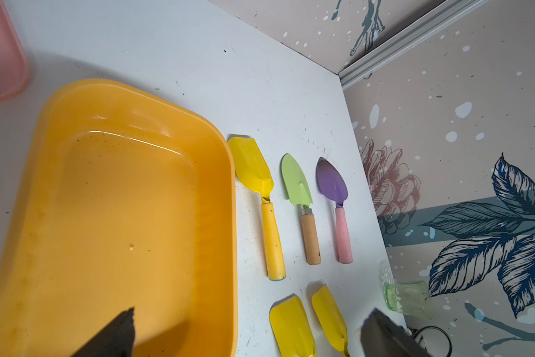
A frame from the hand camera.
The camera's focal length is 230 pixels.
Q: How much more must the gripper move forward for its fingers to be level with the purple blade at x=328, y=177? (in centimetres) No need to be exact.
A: Still 38 centimetres.
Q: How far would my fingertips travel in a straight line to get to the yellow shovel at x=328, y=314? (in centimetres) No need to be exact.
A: 32 centimetres away.
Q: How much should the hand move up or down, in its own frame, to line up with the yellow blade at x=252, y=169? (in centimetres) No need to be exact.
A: You'd move 4 centimetres down.
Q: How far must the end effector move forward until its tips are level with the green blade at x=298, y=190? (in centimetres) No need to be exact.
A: I'd say 31 centimetres.
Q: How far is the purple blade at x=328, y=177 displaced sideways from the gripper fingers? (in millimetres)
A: Probably 162 millimetres to the right.
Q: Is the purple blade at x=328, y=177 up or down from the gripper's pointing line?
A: You'd move down.
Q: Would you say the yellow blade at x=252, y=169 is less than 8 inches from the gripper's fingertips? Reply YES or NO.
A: NO
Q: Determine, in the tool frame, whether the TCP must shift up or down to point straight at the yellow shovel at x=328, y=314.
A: It's down.
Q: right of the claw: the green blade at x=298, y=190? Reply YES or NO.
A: YES
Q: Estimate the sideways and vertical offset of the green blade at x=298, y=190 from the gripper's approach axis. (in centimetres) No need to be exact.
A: It's 8 centimetres to the right and 11 centimetres down.
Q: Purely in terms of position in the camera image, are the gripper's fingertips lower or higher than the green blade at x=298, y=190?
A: The gripper's fingertips are lower in the camera image.
